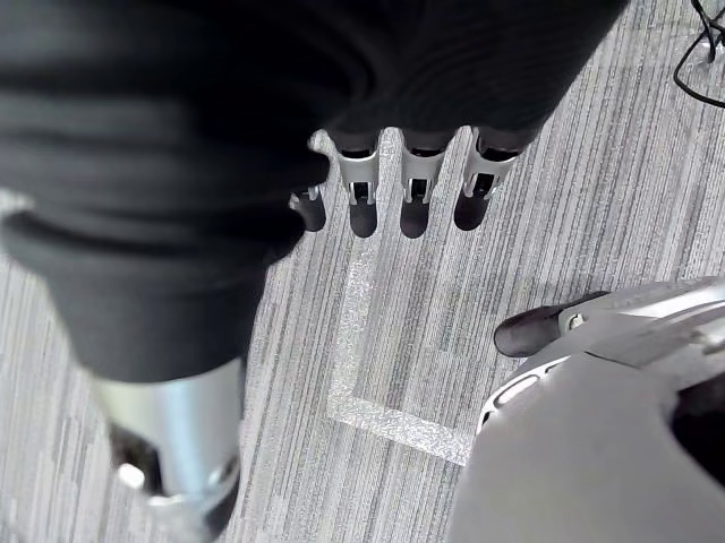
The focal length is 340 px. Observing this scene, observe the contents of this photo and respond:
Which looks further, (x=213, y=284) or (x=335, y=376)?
(x=335, y=376)

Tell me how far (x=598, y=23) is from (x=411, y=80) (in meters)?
0.037

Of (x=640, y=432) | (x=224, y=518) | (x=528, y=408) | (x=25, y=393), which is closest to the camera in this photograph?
(x=224, y=518)

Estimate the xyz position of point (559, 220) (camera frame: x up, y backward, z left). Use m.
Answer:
(0.100, -0.528, -0.317)

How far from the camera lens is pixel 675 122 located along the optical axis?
48.5 centimetres

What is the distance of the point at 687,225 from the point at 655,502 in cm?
57.7

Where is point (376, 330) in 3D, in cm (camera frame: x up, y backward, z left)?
(-8.3, -61.2, -4.2)

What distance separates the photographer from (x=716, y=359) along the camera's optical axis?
120 millimetres

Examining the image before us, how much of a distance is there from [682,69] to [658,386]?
63.0 centimetres

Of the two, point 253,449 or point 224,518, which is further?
point 253,449

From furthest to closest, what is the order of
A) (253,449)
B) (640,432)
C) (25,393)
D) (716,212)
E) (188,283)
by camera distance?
(25,393) → (253,449) → (716,212) → (640,432) → (188,283)

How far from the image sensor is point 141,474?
62mm

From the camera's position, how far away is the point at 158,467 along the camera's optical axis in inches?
2.47

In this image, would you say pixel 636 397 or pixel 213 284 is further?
pixel 636 397

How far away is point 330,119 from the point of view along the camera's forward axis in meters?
0.061

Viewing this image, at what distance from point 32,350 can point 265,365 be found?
78.7 cm

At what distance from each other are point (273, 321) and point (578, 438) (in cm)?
62.3

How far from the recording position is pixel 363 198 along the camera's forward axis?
0.164 metres

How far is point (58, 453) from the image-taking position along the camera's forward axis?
2.919 feet

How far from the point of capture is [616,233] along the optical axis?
50.3cm

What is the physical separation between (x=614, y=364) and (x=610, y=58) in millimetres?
607

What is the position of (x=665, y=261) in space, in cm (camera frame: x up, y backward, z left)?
(3.3, -48.2, -44.3)

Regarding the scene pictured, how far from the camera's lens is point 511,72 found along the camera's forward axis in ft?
0.225
